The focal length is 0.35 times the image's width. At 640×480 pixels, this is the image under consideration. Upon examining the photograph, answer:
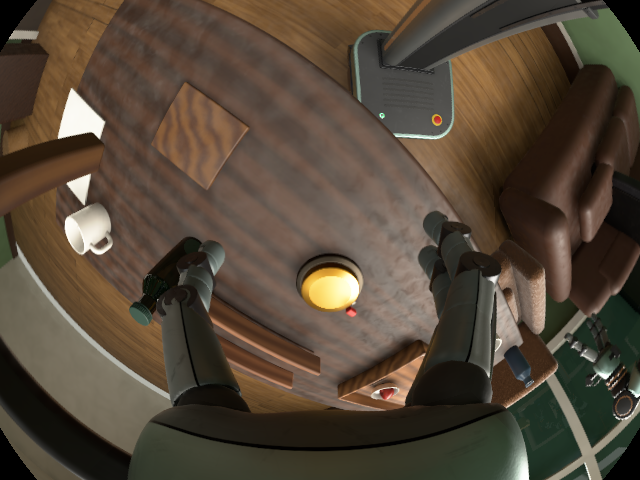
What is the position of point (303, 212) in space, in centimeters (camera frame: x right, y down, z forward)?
(-2.5, -4.2, 34.0)

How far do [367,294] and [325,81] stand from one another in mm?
369

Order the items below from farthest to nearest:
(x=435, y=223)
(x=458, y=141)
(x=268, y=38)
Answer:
(x=458, y=141)
(x=268, y=38)
(x=435, y=223)

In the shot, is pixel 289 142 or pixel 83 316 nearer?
pixel 289 142

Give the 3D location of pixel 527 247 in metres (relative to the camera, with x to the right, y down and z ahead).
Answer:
(1.091, 0.039, 0.816)

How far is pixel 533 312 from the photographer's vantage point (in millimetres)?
713

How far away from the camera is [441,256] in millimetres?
101

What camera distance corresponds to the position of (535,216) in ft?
2.054

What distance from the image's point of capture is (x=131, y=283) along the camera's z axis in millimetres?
417

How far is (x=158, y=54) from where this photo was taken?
207mm

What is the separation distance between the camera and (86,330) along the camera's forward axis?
2.002 m

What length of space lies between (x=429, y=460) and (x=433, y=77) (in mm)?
1016

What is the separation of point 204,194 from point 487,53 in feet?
5.180

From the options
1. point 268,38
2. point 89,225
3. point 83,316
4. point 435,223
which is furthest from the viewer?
point 83,316

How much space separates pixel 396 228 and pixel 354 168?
121 mm

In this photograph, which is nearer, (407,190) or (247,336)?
(407,190)

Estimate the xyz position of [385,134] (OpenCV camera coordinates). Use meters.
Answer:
(0.093, -0.150, 0.285)

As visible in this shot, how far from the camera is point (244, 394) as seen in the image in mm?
2216

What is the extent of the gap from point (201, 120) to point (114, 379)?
477.8 cm

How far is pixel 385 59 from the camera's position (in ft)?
1.962

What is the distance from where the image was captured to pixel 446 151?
1.005m

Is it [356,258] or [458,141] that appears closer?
[356,258]

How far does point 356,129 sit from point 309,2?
42.95 inches
